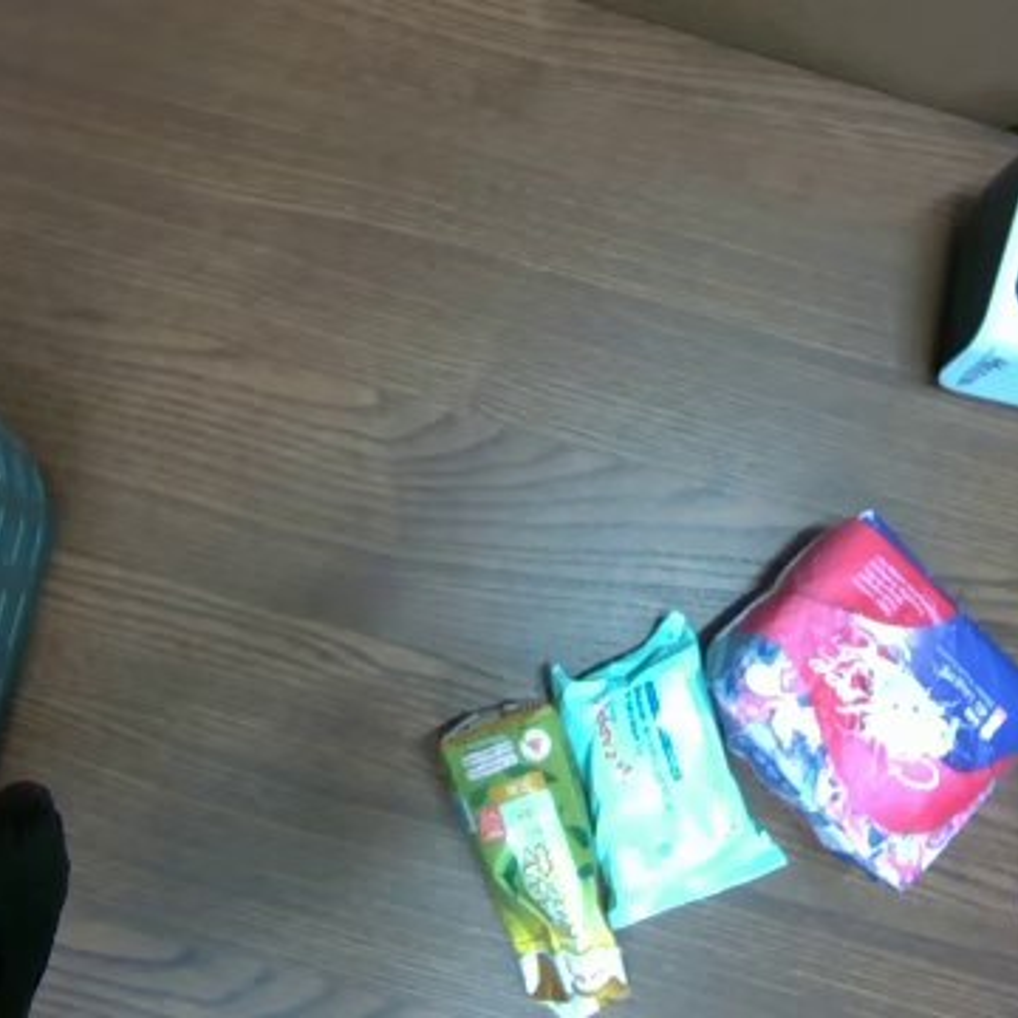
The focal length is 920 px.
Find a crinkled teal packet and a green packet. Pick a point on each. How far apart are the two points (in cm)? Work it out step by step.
Crinkled teal packet: at (685, 846), depth ≈ 43.1 cm
Green packet: at (504, 747), depth ≈ 41.6 cm
Offset in the image plane ≈ 9.9 cm
Depth offset = 43.1 - 41.6 = 1.5 cm
Total distance = √(offset in the image plane² + depth offset²) = √(9.9² + 1.5²) = 10.0 cm
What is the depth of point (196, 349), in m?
0.476
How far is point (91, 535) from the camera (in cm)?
45.8
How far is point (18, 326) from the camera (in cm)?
47.1
